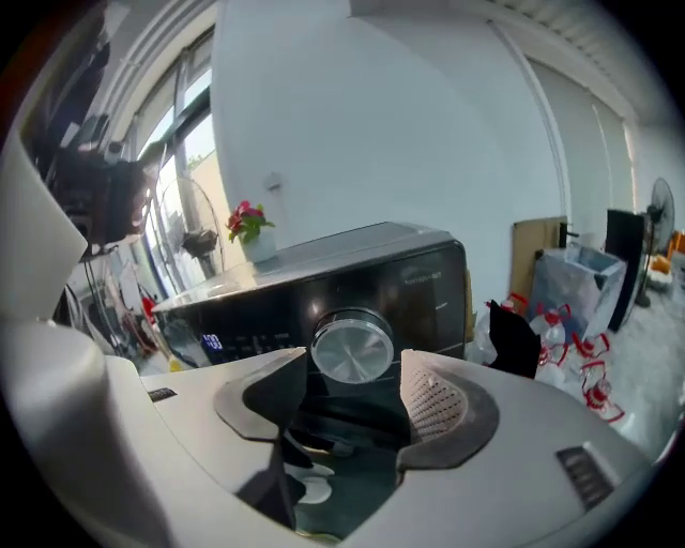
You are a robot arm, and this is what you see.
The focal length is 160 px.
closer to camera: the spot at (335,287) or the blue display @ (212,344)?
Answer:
The spot at (335,287).
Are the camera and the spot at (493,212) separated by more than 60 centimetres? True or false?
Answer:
True.
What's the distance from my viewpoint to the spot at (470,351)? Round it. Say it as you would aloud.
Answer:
Eighty centimetres.
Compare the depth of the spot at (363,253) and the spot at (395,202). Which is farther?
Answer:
The spot at (395,202).
